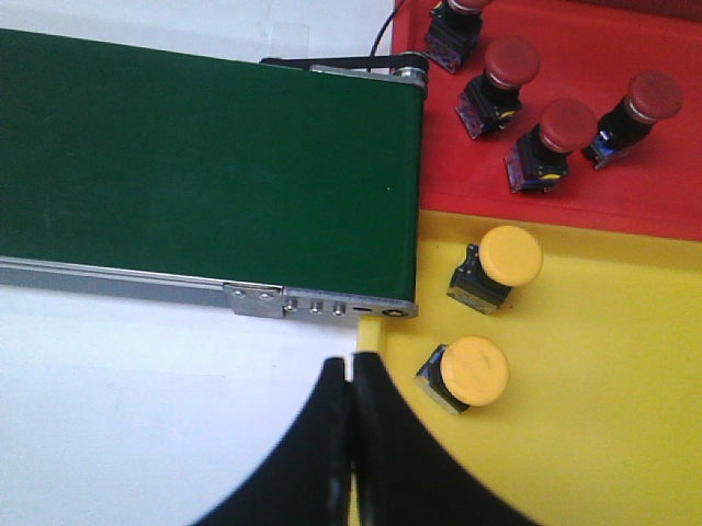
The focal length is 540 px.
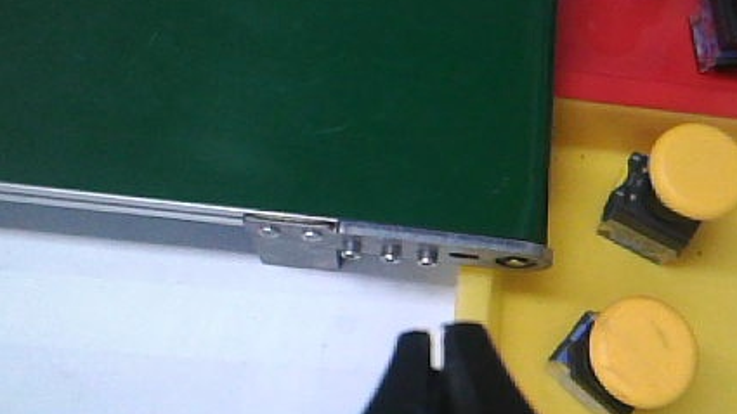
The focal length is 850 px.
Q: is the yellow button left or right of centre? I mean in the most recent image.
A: right
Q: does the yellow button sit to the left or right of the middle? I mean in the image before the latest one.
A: right
